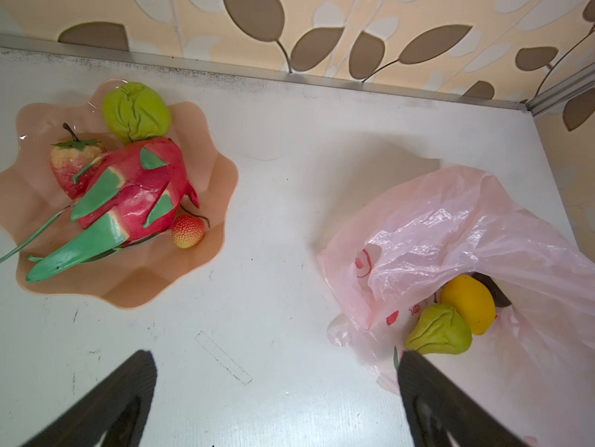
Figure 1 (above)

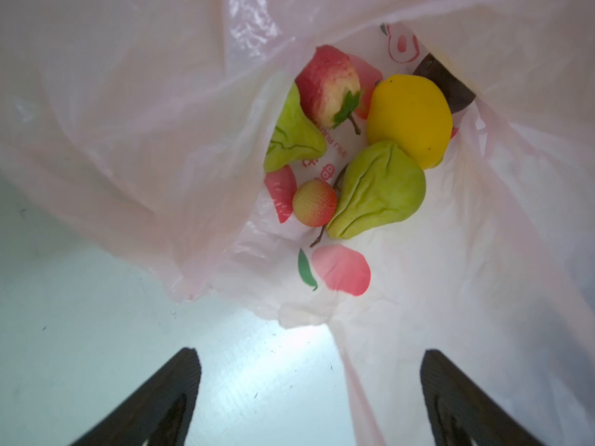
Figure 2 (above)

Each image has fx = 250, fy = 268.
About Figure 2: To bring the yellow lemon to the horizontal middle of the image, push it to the left.
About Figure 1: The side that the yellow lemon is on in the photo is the right.
